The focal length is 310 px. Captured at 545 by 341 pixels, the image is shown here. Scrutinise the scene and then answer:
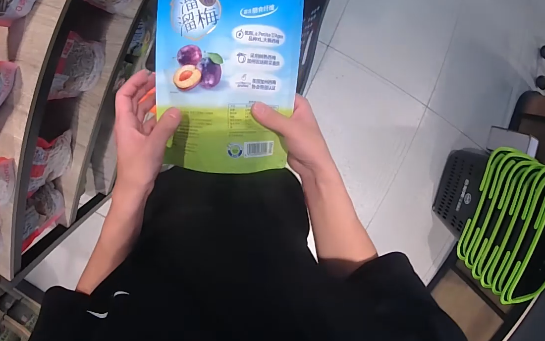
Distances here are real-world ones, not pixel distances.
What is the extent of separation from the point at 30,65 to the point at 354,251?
2.092ft

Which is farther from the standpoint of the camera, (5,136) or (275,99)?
(5,136)

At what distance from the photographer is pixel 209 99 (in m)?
0.33

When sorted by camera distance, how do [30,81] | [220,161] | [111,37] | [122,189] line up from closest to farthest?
1. [122,189]
2. [220,161]
3. [30,81]
4. [111,37]

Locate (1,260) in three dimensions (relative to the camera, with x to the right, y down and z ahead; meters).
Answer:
(-0.637, 0.237, 0.494)

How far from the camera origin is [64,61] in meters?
0.58

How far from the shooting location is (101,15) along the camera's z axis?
27.12 inches

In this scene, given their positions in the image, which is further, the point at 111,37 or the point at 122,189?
the point at 111,37

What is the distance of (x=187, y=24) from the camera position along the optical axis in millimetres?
312

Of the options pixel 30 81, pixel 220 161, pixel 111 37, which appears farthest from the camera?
pixel 111 37

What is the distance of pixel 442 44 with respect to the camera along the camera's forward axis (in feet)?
4.33

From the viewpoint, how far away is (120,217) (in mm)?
315

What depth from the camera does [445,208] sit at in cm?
146.0

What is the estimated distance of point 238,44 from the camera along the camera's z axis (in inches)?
12.42

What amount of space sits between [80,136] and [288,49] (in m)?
0.76

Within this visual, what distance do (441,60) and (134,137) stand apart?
1.57 metres

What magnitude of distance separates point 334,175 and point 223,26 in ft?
0.72

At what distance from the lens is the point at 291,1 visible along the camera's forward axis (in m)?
0.32

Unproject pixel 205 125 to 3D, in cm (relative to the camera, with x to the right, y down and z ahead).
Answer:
(-7.6, -5.0, 33.9)

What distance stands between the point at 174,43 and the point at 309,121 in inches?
7.29

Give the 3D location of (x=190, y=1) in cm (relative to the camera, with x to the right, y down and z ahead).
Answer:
(-9.1, -19.5, 30.5)

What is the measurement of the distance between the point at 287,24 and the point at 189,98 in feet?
0.47

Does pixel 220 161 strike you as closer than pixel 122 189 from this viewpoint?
No
